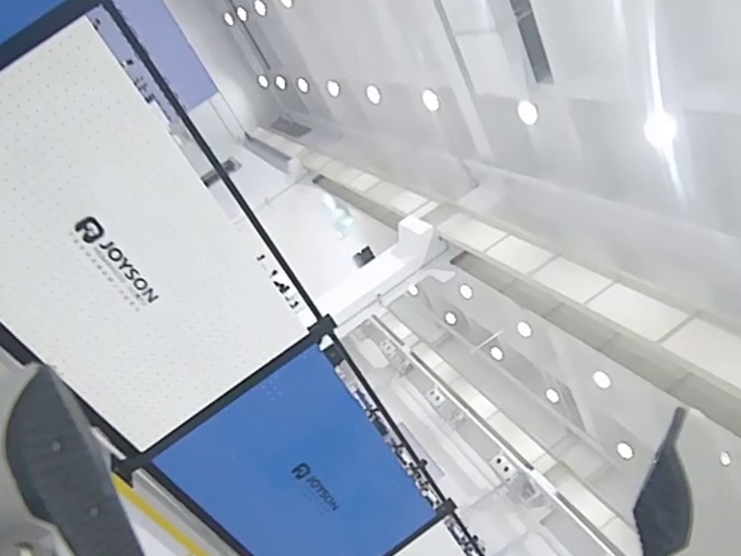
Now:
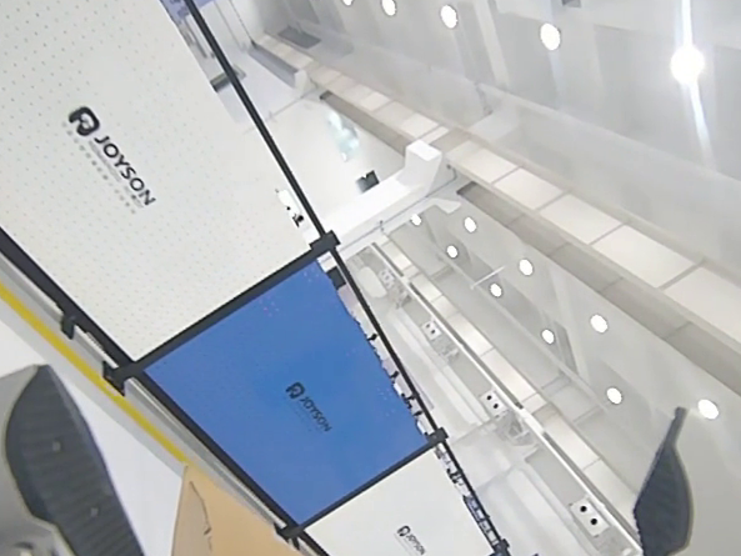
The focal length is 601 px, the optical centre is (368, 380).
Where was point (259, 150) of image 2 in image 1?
[253, 242]
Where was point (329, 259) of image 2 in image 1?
[326, 340]
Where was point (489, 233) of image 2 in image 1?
[485, 298]
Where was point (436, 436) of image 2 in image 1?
[445, 507]
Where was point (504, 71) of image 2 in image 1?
[486, 147]
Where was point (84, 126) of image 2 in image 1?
[89, 234]
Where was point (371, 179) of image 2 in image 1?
[367, 254]
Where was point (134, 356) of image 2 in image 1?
[141, 447]
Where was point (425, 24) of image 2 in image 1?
[409, 109]
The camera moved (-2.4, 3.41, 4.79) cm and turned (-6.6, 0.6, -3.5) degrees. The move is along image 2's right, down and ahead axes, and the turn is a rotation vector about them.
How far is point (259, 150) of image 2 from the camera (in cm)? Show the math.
Same point in image 1: (253, 242)
Lens distortion: small
Corrected for the turn = (253, 242) rotated by (6.6, -0.6, 3.5) degrees = (253, 159)
Shift in y = 159 - 150 = 9 px, too small to triangulate
Depth by eye ≈ 237.4 cm
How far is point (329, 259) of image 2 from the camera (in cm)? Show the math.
Same point in image 1: (326, 340)
Lens distortion: small
Corrected for the turn = (326, 340) rotated by (6.6, -0.6, 3.5) degrees = (324, 267)
Shift in y = 267 - 259 = 8 px, too small to triangulate
Depth by eye ≈ 273.2 cm
